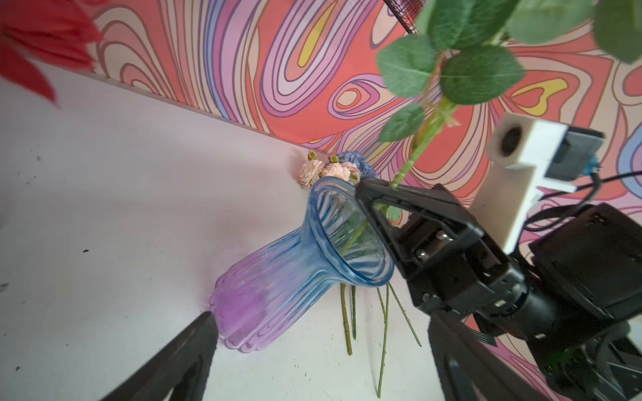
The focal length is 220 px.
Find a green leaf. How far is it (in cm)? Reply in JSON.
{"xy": [485, 70], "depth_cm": 12.1}
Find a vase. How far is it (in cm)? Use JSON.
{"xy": [273, 284], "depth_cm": 21.8}
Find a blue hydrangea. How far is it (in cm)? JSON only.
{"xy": [355, 157], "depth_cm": 65.6}
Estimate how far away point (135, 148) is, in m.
0.337
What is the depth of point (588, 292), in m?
0.165
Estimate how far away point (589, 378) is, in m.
0.180
